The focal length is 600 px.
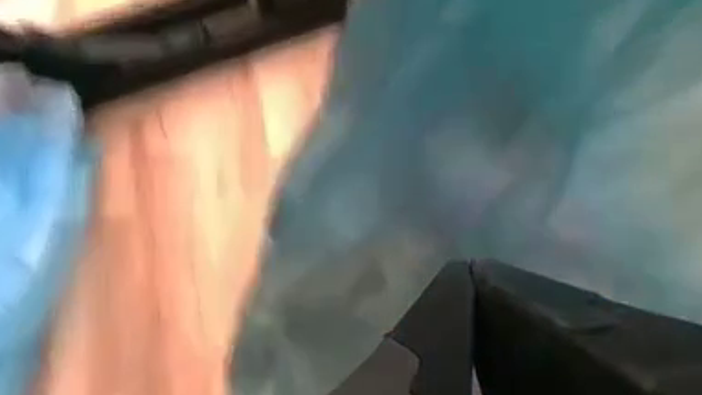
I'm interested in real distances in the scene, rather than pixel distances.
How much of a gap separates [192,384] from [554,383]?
0.848 ft

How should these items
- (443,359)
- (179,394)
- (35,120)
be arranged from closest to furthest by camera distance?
(443,359) → (179,394) → (35,120)

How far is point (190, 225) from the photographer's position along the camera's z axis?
0.344 meters

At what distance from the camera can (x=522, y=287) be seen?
0.084m

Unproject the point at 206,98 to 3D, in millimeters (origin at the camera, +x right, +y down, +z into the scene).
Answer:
(-93, -65, 398)

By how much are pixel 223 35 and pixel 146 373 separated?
21.9 cm

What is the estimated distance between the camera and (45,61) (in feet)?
1.253

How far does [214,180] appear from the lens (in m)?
0.358

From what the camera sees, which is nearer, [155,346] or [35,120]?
[155,346]

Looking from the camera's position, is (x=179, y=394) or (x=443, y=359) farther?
(x=179, y=394)

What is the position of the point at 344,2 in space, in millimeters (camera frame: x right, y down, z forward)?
(-4, -129, 392)

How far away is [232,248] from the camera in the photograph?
0.328m

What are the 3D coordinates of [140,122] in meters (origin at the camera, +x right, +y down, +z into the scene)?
(-0.136, -0.050, 0.401)

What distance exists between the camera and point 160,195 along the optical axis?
362mm

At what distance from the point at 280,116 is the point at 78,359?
17.2 cm

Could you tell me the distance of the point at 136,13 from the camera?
0.434 meters

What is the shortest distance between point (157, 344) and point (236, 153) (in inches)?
4.65

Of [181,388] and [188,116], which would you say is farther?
[188,116]

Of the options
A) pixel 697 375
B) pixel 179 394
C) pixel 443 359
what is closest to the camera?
pixel 697 375

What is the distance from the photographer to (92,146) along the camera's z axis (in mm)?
393

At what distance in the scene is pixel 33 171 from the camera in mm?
359

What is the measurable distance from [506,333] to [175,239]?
0.956 feet

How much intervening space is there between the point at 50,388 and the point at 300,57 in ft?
0.775
